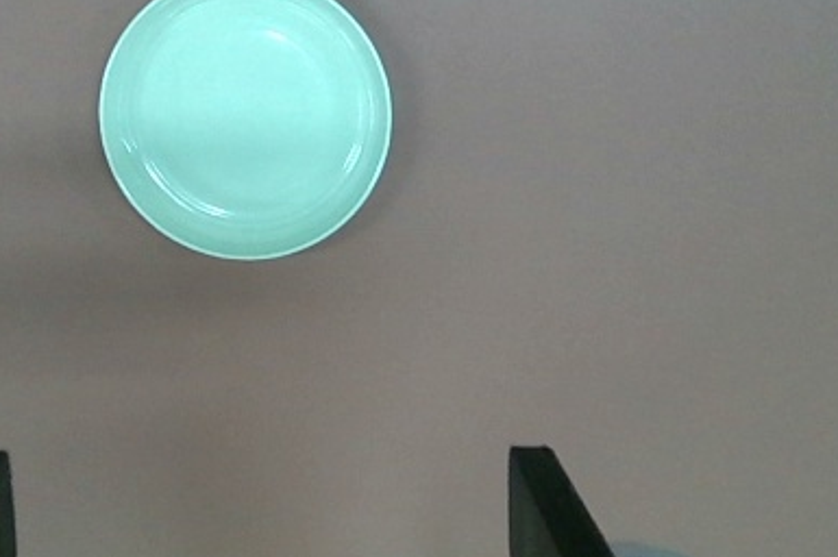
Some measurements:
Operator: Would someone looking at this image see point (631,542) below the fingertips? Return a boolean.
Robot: True.
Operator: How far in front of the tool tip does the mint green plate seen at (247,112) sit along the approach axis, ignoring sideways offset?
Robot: For the fingertips to be even with the mint green plate seen at (247,112), the arm must advance 43.6 cm.
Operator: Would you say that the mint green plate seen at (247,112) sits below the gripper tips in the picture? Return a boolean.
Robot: False.
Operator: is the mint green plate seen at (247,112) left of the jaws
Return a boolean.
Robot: True
